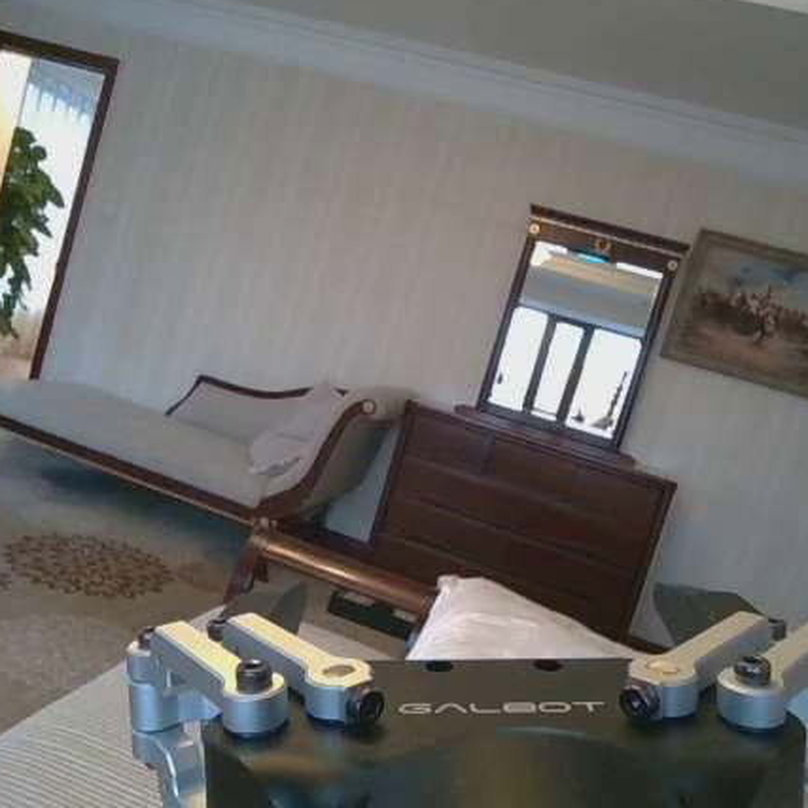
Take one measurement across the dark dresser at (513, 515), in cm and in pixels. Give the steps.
True size ~ 111.6 cm
Opposite edges: (389, 479), (651, 555)
Size in pixels = sqrt((651 - 389)**2 + (555 - 479)**2) = 273 px
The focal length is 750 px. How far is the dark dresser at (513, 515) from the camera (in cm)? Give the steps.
Distance from the camera = focal length * true size / size in pixels = 750 * 111.6 / 273 = 306.6 cm
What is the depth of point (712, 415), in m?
3.366
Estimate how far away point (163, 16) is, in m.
3.772
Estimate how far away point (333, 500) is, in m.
3.561
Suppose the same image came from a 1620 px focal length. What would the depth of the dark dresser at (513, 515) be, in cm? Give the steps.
Distance from the camera = focal length * true size / size in pixels = 1620 * 111.6 / 273 = 662.2 cm
